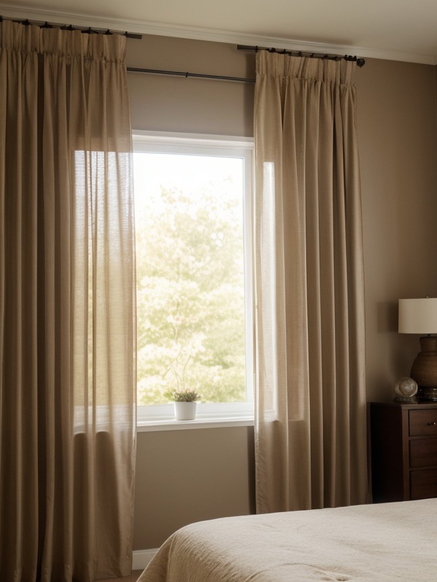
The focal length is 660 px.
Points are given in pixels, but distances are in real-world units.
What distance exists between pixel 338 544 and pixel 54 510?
1.95 meters

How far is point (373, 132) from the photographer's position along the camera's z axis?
4.40 metres

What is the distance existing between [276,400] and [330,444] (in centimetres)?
45

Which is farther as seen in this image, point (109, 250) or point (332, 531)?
point (109, 250)

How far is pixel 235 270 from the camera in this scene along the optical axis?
4161 mm

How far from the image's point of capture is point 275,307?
3.95 metres

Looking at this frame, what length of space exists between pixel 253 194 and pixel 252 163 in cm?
22

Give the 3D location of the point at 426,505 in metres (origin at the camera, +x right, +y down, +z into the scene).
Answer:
(0.78, 0.81, 2.51)

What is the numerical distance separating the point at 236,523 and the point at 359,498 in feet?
6.61

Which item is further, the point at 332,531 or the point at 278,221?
the point at 278,221

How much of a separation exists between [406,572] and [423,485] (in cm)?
224

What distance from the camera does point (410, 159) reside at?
14.7 ft

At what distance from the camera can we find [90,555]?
11.3 ft

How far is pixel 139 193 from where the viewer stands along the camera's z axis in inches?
159

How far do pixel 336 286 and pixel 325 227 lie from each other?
374 millimetres

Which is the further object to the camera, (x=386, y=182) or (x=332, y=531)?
(x=386, y=182)

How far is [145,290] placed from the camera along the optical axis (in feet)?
13.1

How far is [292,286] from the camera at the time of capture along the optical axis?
3.99 m

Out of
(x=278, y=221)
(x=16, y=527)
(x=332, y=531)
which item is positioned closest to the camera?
(x=332, y=531)

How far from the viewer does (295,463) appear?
12.9 feet

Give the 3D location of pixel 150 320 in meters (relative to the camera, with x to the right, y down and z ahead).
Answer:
(-0.41, 0.18, 3.98)

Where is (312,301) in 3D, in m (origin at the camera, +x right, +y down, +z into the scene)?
(0.57, 0.07, 4.04)

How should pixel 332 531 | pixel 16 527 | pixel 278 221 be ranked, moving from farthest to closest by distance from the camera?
pixel 278 221
pixel 16 527
pixel 332 531
